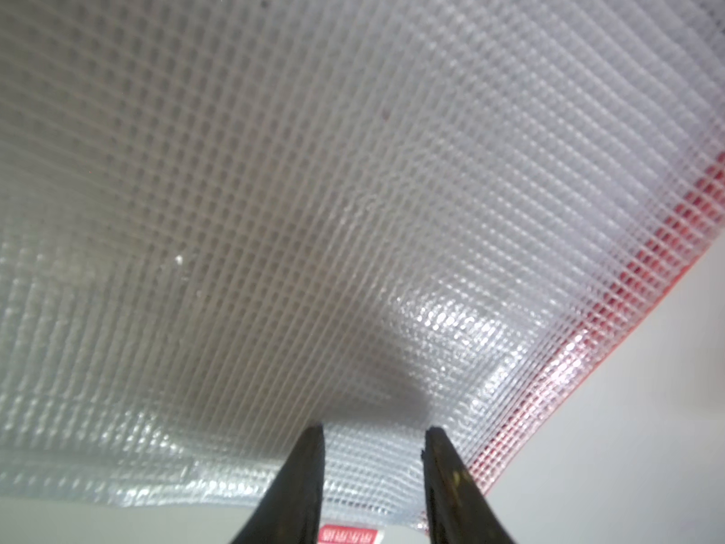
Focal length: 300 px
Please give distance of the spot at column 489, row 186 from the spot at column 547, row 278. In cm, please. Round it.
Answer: Around 3 centimetres
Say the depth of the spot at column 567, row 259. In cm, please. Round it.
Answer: Around 8 centimetres
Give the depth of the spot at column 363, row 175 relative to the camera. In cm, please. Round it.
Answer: Around 7 centimetres
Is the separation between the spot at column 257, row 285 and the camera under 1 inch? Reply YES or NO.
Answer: NO
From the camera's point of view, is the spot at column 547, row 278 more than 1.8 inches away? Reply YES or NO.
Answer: YES
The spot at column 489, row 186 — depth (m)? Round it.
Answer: Around 0.07 metres
